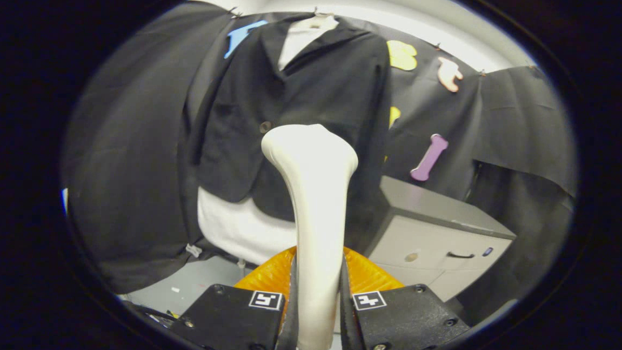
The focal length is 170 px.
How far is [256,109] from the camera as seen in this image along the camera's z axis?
1.121 feet

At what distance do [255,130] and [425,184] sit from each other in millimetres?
909

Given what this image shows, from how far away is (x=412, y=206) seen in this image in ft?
1.025

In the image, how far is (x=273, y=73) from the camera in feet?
1.037

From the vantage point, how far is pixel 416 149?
0.757m

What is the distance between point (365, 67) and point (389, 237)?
1.402ft

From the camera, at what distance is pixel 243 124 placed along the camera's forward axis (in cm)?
35.1

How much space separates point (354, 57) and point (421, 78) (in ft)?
2.078

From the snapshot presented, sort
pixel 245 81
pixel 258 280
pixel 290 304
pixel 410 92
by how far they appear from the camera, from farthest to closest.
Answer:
pixel 410 92
pixel 245 81
pixel 258 280
pixel 290 304

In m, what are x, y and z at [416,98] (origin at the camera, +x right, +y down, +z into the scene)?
(0.520, -0.445, 0.670)

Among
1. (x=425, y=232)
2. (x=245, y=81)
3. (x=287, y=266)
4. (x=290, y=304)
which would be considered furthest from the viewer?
(x=245, y=81)

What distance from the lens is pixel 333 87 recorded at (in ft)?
1.040

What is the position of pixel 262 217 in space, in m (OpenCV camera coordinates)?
(-0.107, 0.106, 0.365)

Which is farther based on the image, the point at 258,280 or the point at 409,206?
the point at 409,206

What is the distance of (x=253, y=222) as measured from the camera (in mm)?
363

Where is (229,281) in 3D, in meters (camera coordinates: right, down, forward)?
(-0.632, 0.899, 0.954)

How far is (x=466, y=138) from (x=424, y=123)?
0.315 meters

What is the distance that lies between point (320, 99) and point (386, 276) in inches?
13.62

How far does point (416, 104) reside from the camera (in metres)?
0.681

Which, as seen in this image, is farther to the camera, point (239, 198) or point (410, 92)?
point (410, 92)

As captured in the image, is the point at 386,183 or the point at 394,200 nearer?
the point at 394,200

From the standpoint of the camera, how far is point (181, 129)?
0.738m

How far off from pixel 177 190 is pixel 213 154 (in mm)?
797
